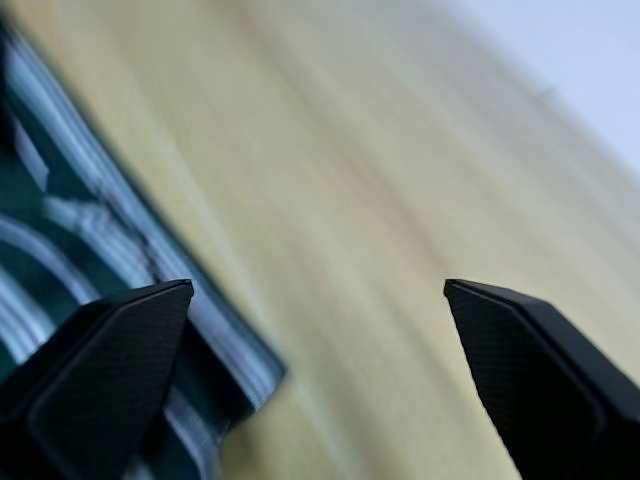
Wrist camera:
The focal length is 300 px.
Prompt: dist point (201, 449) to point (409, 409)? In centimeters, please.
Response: 9

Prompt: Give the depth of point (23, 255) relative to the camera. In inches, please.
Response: 4

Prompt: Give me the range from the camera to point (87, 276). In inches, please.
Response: 4

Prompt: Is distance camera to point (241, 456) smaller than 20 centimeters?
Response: yes

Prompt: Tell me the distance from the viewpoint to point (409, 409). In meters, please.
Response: 0.14

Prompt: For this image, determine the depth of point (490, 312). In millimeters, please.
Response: 75

